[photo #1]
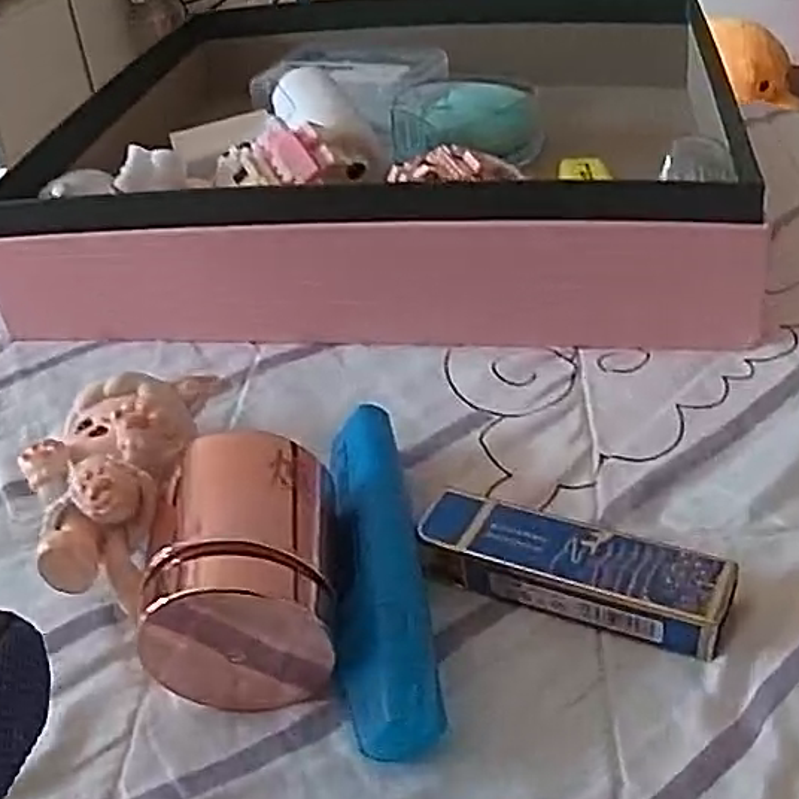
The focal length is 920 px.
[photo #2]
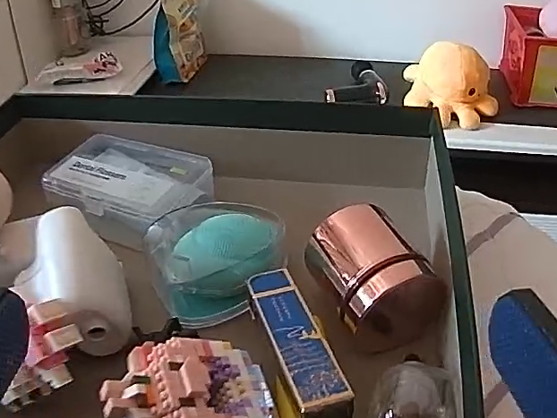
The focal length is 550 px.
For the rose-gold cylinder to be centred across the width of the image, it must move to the left.
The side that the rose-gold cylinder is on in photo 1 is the left.
